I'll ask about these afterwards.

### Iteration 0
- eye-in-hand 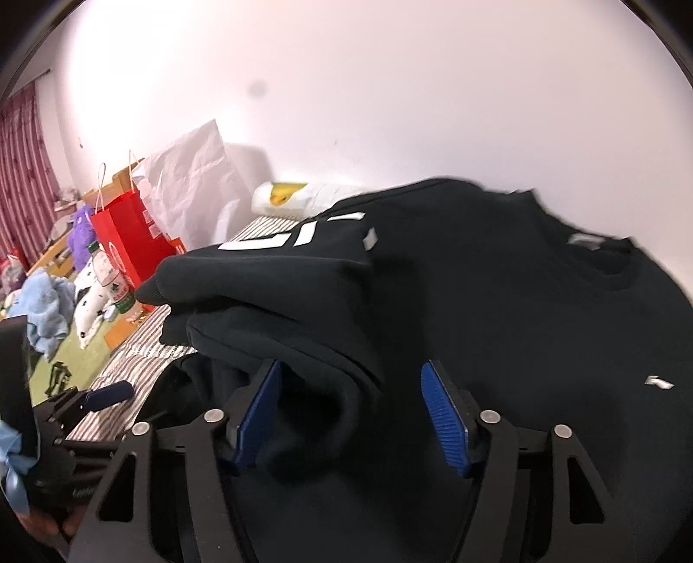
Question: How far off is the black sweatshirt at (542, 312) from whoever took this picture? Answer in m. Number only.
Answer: 0.178

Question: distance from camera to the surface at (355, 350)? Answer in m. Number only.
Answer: 0.130

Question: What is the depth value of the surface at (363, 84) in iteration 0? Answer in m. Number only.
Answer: 0.243


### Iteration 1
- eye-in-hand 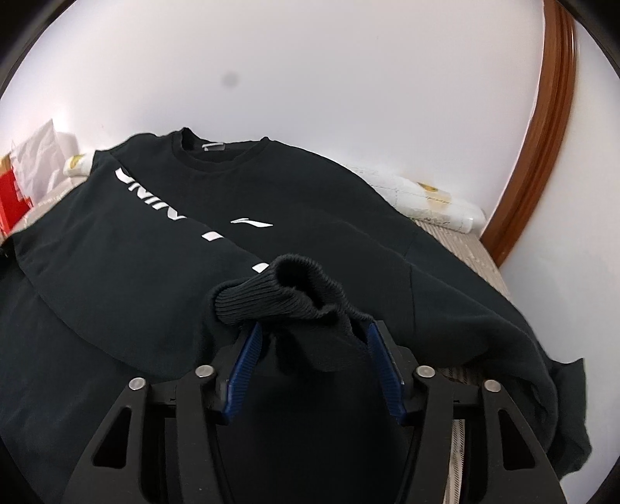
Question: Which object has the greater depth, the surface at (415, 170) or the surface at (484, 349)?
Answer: surface at (415, 170)

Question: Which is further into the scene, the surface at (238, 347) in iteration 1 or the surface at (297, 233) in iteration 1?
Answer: surface at (297, 233) in iteration 1


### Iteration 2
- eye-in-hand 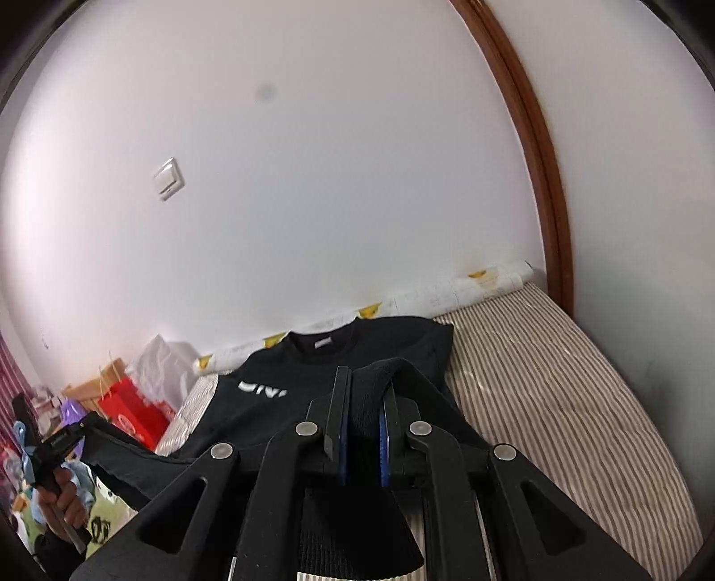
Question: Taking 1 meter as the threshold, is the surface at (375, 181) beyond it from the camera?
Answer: no

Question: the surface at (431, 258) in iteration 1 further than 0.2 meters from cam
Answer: yes

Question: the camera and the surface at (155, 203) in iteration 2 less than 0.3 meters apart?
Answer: no

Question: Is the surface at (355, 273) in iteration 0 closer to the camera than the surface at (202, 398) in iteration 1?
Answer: no

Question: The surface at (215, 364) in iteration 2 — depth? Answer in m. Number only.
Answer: 0.663

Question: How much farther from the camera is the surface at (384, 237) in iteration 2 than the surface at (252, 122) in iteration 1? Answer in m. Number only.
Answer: 0.228

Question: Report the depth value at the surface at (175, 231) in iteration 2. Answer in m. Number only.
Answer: 0.570

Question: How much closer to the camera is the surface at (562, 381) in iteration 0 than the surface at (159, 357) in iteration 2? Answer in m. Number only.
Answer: 0.504

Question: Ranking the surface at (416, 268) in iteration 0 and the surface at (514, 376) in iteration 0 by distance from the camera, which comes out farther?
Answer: surface at (416, 268) in iteration 0

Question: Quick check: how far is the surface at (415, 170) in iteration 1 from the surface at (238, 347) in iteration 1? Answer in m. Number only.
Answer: 0.405

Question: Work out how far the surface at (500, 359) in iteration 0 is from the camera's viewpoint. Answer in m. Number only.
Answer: 0.163

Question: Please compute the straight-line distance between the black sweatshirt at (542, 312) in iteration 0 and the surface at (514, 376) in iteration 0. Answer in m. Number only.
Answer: 0.065

